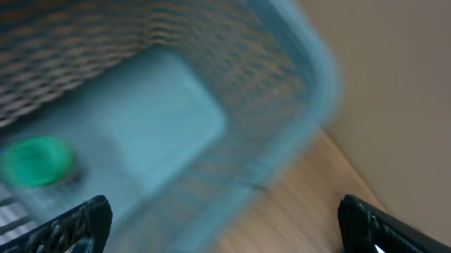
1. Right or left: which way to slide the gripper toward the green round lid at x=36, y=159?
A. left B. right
A
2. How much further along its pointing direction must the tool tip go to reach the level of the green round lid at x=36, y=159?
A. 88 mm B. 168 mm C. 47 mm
B
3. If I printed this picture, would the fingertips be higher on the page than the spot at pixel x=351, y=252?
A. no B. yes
B
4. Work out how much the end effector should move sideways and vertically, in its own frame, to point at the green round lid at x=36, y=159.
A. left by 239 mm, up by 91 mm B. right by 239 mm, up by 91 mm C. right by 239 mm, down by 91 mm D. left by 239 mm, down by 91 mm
D
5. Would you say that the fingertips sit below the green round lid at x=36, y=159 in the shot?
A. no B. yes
B
